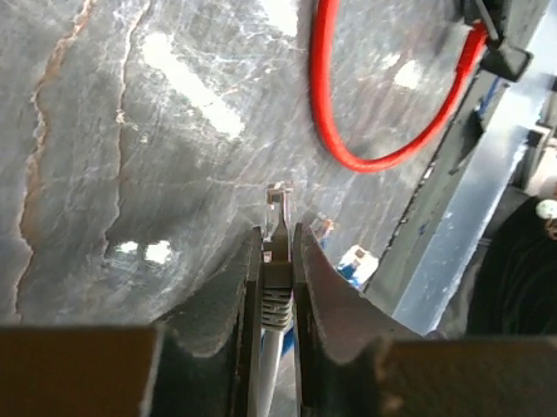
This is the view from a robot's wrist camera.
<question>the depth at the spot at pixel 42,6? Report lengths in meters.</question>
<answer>0.082m.</answer>
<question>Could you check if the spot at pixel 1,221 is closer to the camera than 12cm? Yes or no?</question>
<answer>Yes.</answer>
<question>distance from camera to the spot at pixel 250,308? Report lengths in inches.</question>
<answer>4.3in.</answer>
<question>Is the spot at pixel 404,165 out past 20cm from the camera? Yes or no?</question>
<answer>Yes.</answer>
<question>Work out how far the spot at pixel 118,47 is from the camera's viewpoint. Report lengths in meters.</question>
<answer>0.099m.</answer>
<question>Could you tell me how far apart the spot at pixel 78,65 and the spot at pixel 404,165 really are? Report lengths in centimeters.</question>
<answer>24.5cm.</answer>
